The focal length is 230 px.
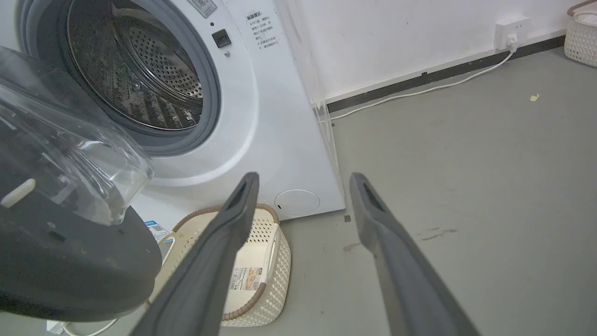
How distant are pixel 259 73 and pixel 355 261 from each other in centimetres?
44.7

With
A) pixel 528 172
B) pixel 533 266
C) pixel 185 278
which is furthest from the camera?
pixel 528 172

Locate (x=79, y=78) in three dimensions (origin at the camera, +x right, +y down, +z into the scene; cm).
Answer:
(-44.0, -17.7, 44.5)

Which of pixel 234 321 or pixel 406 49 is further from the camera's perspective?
pixel 406 49

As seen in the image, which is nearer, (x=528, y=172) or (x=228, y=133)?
(x=228, y=133)

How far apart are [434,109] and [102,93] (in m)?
0.958

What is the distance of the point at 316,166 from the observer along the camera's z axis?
19.45 inches

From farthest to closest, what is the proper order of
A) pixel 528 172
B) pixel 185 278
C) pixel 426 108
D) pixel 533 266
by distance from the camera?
pixel 426 108 → pixel 528 172 → pixel 533 266 → pixel 185 278

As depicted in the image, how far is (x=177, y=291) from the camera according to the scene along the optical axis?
0.059 m

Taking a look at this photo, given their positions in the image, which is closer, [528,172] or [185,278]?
[185,278]

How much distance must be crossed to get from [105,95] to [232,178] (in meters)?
0.327

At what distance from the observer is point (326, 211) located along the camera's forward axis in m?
0.604

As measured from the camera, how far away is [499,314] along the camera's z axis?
1.210 feet

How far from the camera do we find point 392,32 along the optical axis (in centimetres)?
79.5

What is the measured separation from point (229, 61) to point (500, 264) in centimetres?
61.7

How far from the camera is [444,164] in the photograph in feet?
2.042

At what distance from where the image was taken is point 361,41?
82.0cm

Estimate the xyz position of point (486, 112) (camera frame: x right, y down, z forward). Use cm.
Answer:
(59.6, -16.8, 69.6)

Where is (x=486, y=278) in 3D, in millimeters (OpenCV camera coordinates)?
(358, 212, 413)

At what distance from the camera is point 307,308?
48.7 cm

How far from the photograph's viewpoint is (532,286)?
1.233 ft

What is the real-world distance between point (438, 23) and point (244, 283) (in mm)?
1024

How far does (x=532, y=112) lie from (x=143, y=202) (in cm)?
111.9
